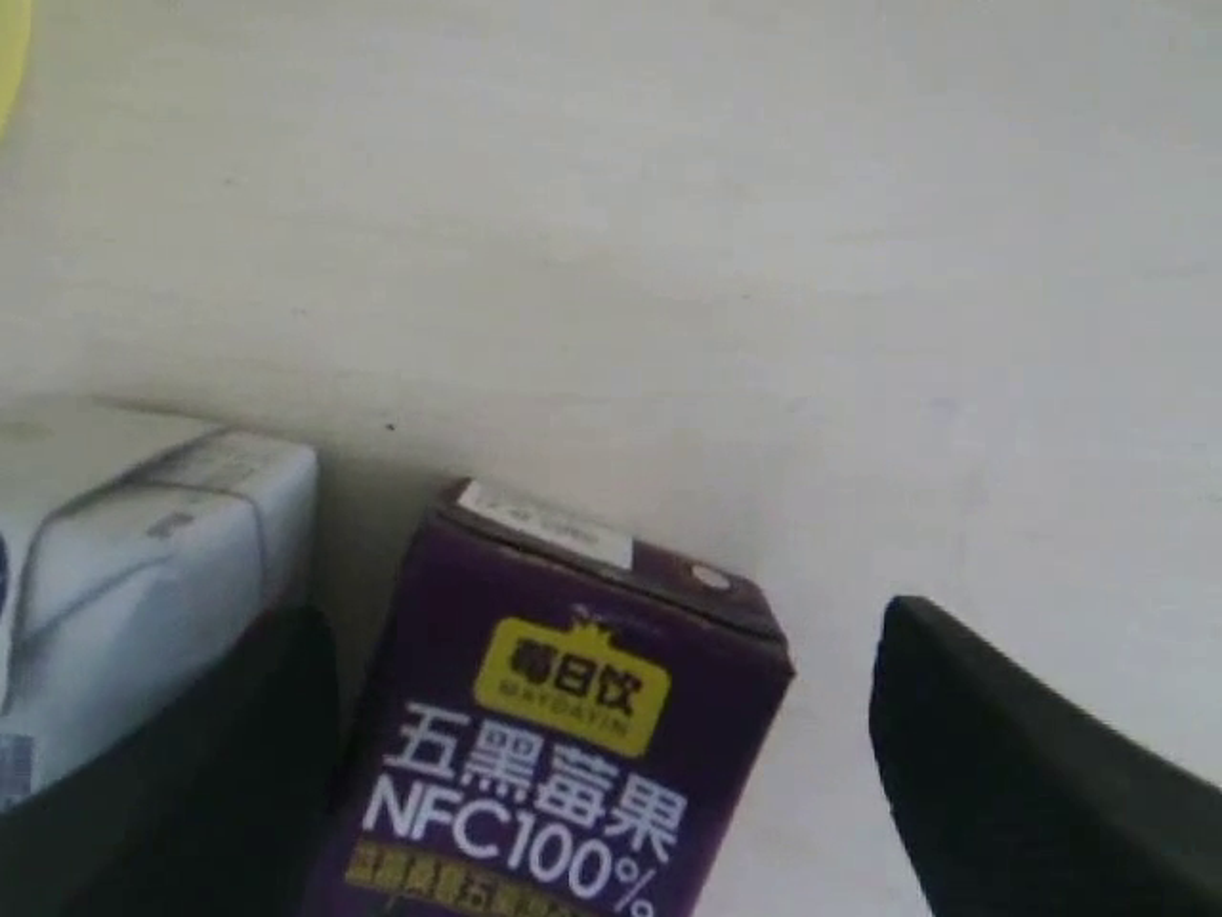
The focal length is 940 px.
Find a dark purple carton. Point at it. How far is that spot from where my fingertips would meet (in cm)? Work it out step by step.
Where the fingertips would meet: at (603, 669), depth ≈ 12.0 cm
Dark purple carton: at (575, 692), depth ≈ 11.6 cm
Ahead = object depth − fingertip depth = 11.6 − 12.0 = -0.4 cm
Right of the fingertips ≈ -0.3 cm
Down from the fingertips ≈ 0.2 cm
Straight-line distance = √(ahead² + right² + down²) = √((-0.4)² + (-0.3)² + 0.2²) = 0.5 cm
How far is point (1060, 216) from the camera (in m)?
0.134
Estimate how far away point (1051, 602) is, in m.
0.144
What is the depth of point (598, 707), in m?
0.116
